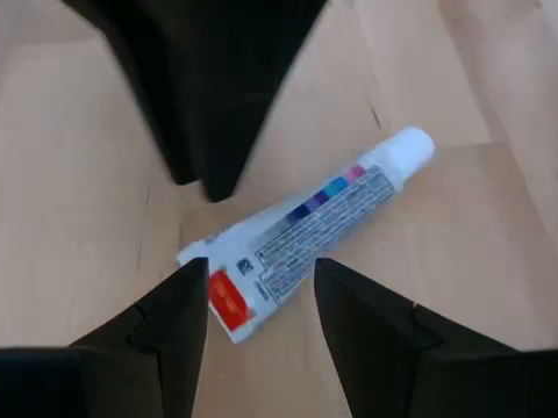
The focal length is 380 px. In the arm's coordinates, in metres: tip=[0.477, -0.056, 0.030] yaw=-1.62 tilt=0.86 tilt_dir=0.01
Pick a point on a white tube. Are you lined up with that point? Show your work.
White tube: pixel (303, 232)
Going straight down, the gripper lands at: (264, 297)
Offset right in the image ≈ 0.016 m
Offset up in the image ≈ 0.023 m
Image right, in the arm's axes = (cos(yaw), sin(yaw)) = (cos(-1.62), sin(-1.62)) = (-0.049, -0.999)
Image up, in the arm's axes = (-sin(yaw), cos(yaw)) = (0.999, -0.049)
Move = offset right × image right + offset up × image up = 0.016 × (-0.049, -0.999) + 0.023 × (0.999, -0.049) = (0.022, -0.017) m
New position = tip + move = (0.477, -0.056) + (0.022, -0.017) = (0.499, -0.073) m
Length of the move = √(0.022² + (-0.017)²) = 0.028 m
Lined up (within 0.02 m)? 0.028 ≥ 0.02, so no
